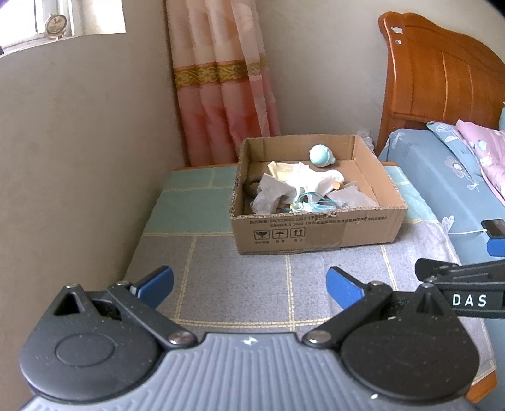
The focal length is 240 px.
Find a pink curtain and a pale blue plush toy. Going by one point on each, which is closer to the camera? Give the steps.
Pink curtain: pixel (221, 78), depth ≈ 63.9 cm
Pale blue plush toy: pixel (320, 154), depth ≈ 45.7 cm
Depths: 45.7 < 63.9
Answer: pale blue plush toy
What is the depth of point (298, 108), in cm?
110.0
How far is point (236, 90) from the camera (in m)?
0.674
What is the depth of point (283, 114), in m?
1.120
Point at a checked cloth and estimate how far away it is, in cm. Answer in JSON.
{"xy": [240, 294], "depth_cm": 30.3}
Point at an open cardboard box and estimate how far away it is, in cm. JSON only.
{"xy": [316, 232], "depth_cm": 31.4}
